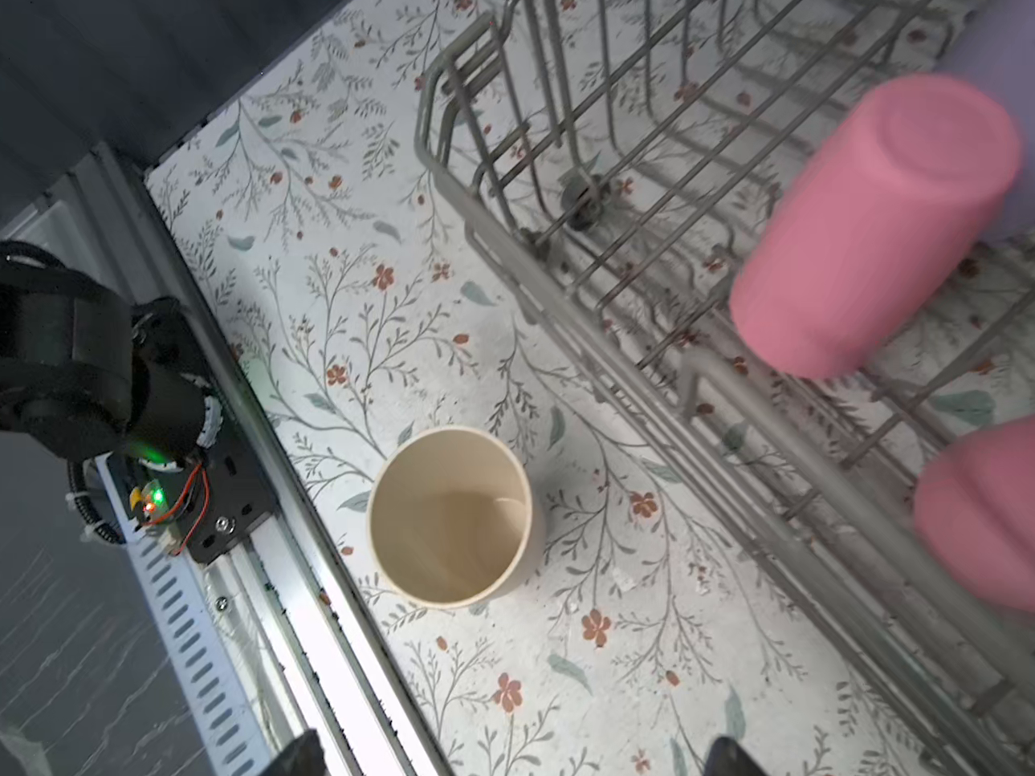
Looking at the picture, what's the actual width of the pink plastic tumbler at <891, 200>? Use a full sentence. The physical width of the pink plastic tumbler at <891, 200> comes out to 6.7 cm.
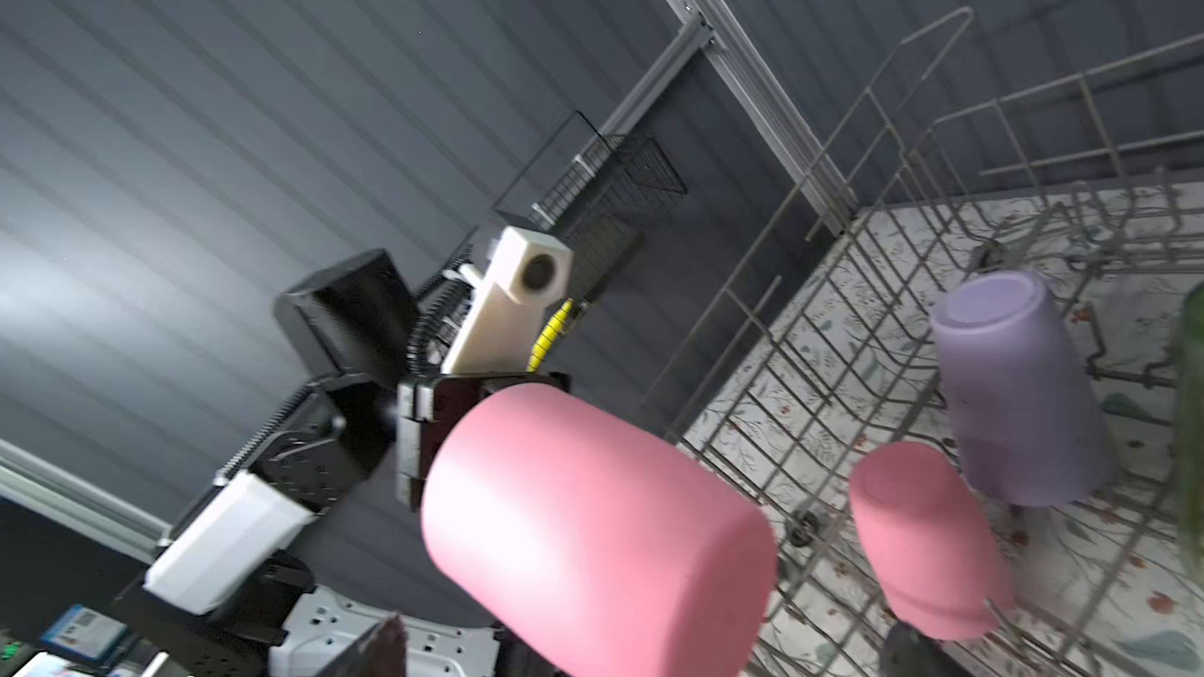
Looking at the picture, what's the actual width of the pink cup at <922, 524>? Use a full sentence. The physical width of the pink cup at <922, 524> comes out to 7.0 cm.
